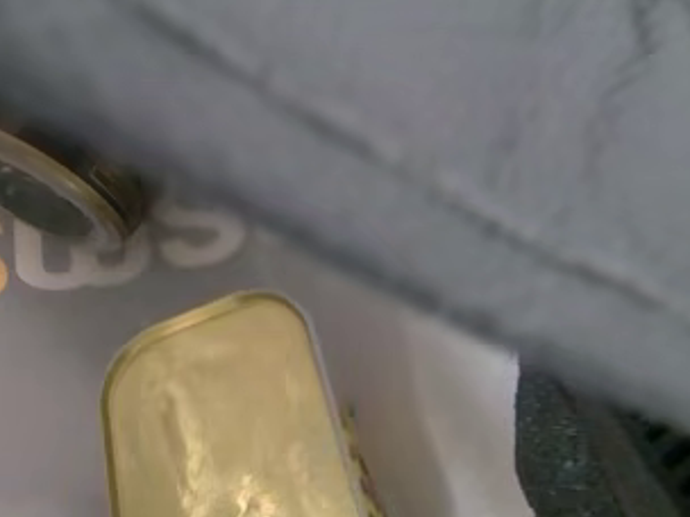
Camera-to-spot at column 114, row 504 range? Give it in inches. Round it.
approximately 8 inches
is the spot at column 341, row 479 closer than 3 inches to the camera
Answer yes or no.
no
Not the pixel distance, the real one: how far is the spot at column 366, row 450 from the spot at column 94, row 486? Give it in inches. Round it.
approximately 3 inches
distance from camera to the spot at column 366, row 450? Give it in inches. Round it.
approximately 10 inches
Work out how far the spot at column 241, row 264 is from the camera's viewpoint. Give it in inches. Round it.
approximately 11 inches
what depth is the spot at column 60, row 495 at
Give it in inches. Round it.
approximately 10 inches
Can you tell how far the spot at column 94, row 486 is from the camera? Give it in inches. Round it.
approximately 10 inches
